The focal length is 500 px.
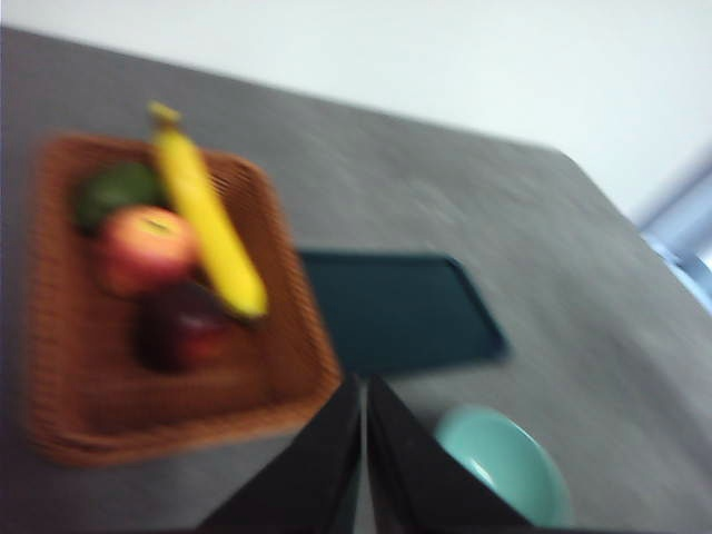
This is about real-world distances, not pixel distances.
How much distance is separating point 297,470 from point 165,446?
10.50 inches

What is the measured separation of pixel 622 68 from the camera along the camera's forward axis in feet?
3.284

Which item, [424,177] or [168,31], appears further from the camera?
[424,177]

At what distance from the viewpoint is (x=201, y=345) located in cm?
36.3

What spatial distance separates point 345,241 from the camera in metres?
0.595

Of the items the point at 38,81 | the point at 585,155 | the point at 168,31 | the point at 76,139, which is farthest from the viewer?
the point at 585,155

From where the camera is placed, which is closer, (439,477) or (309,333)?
(439,477)

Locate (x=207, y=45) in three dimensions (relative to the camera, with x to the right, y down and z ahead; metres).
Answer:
(-0.213, -0.303, 0.691)

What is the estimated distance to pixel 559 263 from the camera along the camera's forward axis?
0.805 m

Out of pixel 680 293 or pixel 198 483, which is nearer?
pixel 198 483

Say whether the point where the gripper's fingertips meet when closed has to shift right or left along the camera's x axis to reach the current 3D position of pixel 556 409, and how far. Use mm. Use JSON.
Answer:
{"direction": "right", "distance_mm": 216}

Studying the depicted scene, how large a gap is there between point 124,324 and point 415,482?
1.212ft

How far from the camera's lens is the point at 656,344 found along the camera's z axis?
77.9 cm

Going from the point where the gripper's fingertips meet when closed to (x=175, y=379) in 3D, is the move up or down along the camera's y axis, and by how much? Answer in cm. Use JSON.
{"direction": "down", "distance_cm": 5.5}

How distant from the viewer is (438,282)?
24.45 inches

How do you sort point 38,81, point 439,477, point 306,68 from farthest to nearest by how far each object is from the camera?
1. point 306,68
2. point 38,81
3. point 439,477

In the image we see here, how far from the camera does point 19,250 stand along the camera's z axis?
40.2cm

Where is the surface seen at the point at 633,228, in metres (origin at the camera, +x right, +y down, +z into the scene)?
(0.559, -0.081, 1.056)

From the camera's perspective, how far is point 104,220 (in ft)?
1.320

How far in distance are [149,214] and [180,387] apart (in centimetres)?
13.3

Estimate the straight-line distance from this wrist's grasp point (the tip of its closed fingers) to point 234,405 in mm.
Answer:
294

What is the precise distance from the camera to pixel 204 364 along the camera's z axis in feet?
1.309

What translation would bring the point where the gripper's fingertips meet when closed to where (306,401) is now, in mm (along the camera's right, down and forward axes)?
(-43, 68, 246)

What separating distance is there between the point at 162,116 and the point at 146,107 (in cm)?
22.1

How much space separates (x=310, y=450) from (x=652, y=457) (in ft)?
2.119

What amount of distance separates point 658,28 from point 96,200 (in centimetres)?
101.9

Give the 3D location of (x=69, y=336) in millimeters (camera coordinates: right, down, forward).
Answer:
(-201, 47, 347)
